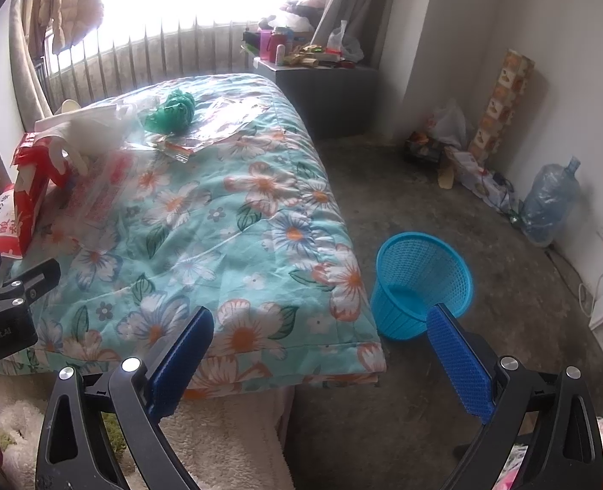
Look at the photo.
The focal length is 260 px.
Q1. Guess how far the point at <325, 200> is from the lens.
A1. The distance between the lens and the point at <325, 200> is 286 millimeters.

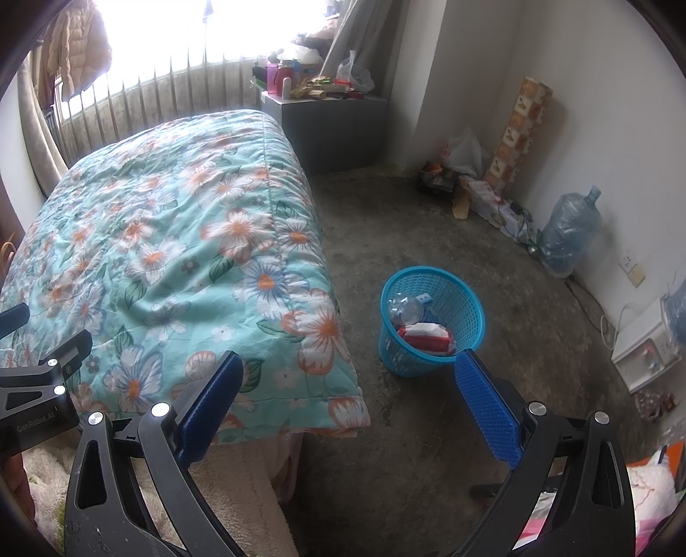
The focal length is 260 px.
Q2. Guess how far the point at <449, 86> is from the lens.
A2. The distance between the lens and the point at <449, 86> is 990 millimeters.

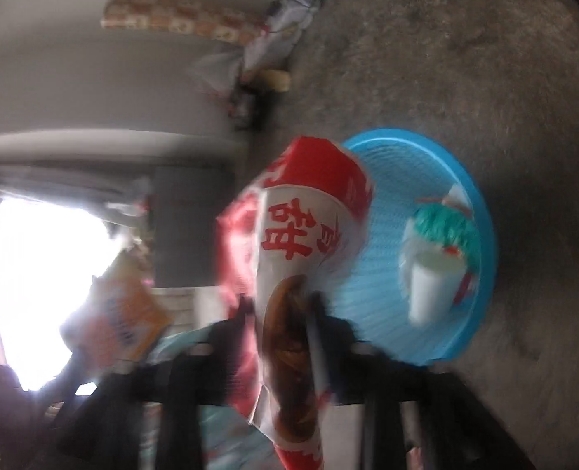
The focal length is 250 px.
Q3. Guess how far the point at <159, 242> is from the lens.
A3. The distance between the lens and the point at <159, 242> is 955 millimeters.

